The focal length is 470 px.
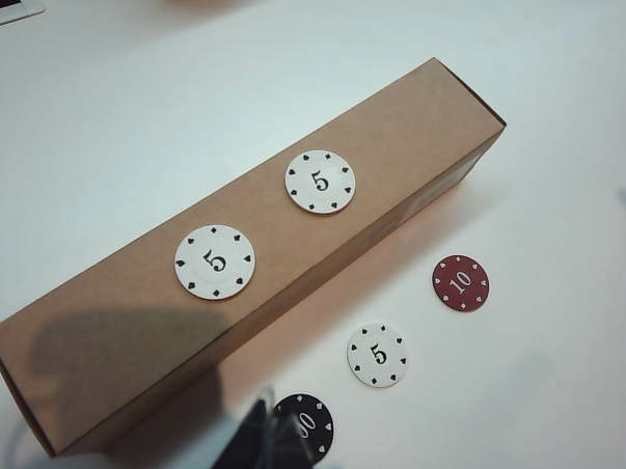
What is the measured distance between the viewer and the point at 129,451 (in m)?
0.26

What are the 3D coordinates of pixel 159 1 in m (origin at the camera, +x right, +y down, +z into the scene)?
(-0.120, -0.182, 0.370)

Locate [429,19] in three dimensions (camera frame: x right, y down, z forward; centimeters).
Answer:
(9.8, -18.3, 39.9)

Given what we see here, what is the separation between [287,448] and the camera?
8.2 centimetres

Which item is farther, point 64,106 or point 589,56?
point 589,56

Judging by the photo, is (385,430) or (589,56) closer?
(385,430)

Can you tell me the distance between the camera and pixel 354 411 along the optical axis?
0.28 metres

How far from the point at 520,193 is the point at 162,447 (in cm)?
29.3

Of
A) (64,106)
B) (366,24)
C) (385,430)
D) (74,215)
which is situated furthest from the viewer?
(366,24)

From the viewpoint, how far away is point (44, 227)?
297 millimetres

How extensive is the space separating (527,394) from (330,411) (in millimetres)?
126

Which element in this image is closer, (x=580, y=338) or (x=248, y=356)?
(x=248, y=356)

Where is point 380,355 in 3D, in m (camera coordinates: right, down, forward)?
(0.042, 0.075, 0.293)

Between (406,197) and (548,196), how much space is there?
154mm

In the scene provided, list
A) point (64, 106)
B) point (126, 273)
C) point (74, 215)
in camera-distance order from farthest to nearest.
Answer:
point (64, 106) > point (74, 215) > point (126, 273)

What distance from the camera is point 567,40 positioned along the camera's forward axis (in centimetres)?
41.0

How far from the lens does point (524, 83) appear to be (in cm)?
38.7

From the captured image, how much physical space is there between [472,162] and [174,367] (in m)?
0.22

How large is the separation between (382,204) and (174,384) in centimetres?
14.3

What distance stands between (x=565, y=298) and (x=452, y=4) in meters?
0.26

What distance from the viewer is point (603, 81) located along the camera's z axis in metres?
0.40

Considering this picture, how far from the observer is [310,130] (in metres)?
0.35

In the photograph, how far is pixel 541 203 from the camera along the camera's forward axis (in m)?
0.35
